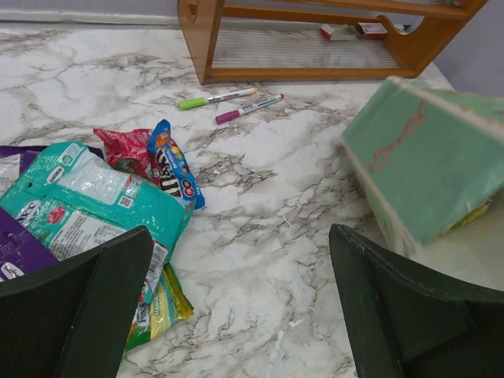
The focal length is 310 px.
Q: An arrow drawn on the photo from the pink pen at (230,116) to the purple packet at (24,256) points which way horizontally, right or left?
A: left
Q: To slide the purple packet at (24,256) toward the centre of the photo, which side of it should you push on, right or left?
A: left
Q: If both were identical tools, which would look smaller to this wrist camera, the purple packet at (24,256) or the green pen at (187,104)?
A: the green pen
Q: If depth is the z coordinate along the optical axis, pointing away from the lens, is the depth of the pink pen at (230,116) lower than that of the purple packet at (24,256)?
A: no
